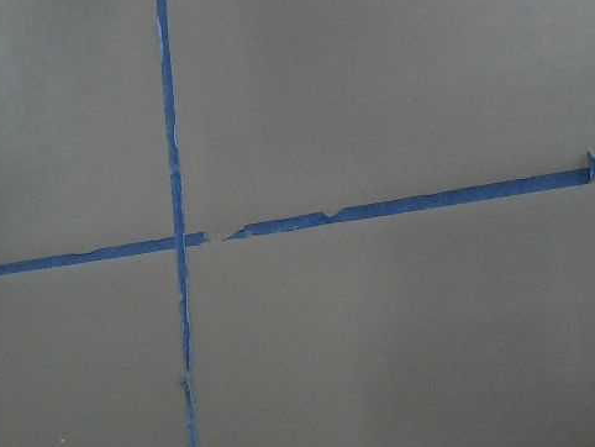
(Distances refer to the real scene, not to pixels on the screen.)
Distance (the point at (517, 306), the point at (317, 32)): 9.7 inches
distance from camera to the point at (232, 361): 17.2 inches
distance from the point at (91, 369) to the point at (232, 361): 5.4 inches
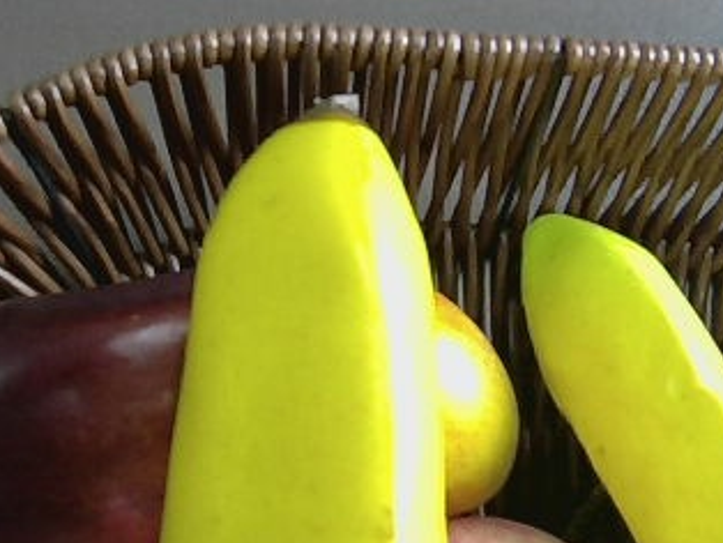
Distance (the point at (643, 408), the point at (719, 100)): 2.7 inches
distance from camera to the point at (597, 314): 8.3 inches
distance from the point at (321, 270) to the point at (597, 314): 3.0 inches
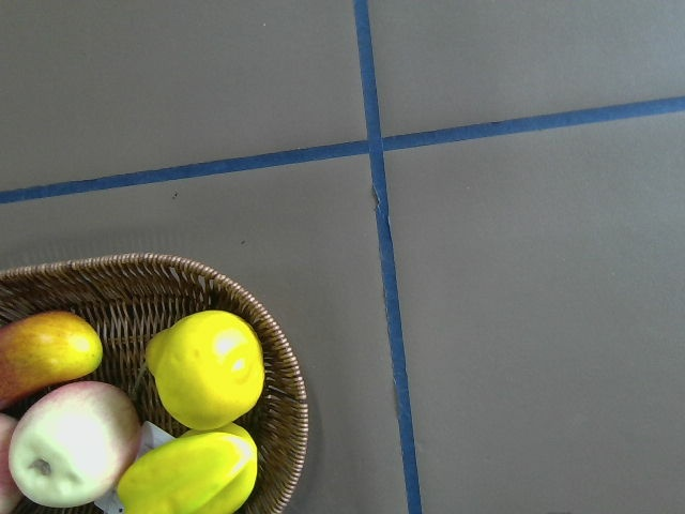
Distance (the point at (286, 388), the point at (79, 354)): 5.8 inches
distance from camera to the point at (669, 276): 13.8 inches
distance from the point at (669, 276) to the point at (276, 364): 11.2 inches
